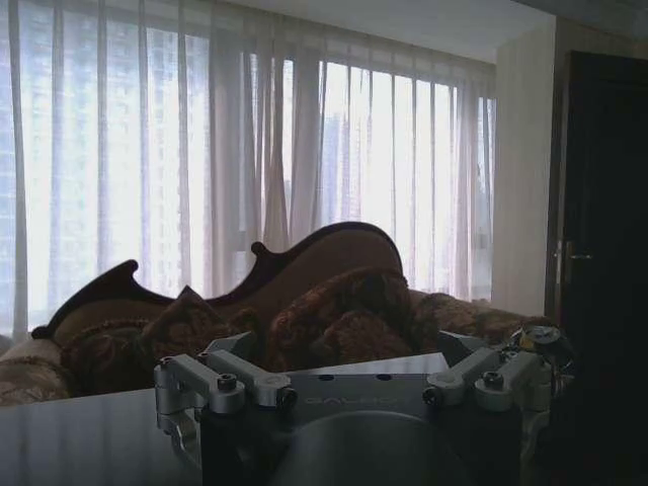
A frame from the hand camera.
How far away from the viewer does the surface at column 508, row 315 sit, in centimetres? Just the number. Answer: 142.7
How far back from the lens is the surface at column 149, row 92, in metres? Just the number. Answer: 2.163
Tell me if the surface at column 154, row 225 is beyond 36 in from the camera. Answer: yes
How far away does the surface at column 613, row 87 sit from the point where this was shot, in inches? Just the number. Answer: 81.0
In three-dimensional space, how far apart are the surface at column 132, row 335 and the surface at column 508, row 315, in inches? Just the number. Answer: 53.0
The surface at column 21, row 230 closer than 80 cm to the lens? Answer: no
